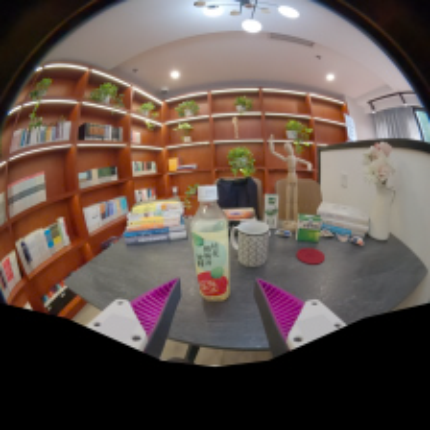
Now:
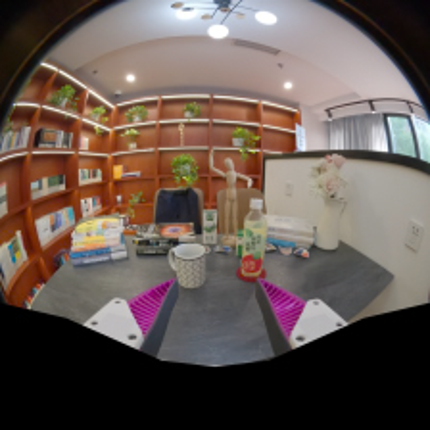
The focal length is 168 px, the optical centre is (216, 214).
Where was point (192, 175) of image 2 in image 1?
[249, 167]
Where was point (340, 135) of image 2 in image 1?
[384, 127]
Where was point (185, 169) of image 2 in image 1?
[241, 162]
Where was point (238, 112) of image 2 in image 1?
[289, 104]
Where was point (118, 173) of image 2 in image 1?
[173, 166]
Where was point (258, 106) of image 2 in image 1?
[306, 98]
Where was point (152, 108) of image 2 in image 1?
[203, 103]
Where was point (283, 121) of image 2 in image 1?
[332, 114]
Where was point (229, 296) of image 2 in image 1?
[289, 276]
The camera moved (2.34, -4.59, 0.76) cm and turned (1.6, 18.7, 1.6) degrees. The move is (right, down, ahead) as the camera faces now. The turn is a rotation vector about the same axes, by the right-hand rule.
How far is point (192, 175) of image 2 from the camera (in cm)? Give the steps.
Same point in image 1: (249, 167)
Lens distortion: small
Corrected for the turn = (249, 167) rotated by (-1.6, -18.7, -1.6) degrees = (192, 172)
Parallax in y = 172 - 175 = -3 px, too small to triangulate
Depth: about 230.8 cm
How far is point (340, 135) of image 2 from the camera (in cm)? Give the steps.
Same point in image 1: (384, 127)
Lens distortion: too large to triangulate
Depth: about 203.4 cm
